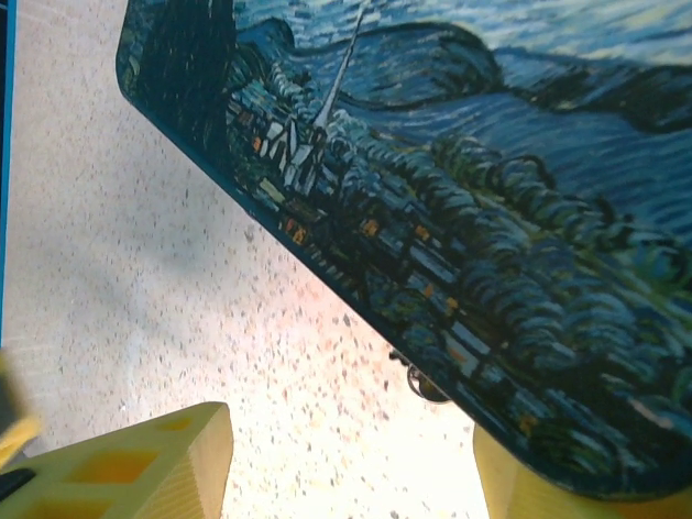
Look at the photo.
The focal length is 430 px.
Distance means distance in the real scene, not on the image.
distance between the point at (x=212, y=112) and the point at (x=273, y=124) ... 2 centimeters
viewer distance to the point at (x=388, y=192) ... 7 centimeters
range to the point at (x=186, y=331) ... 25 centimeters
range to the point at (x=144, y=356) ... 28 centimeters
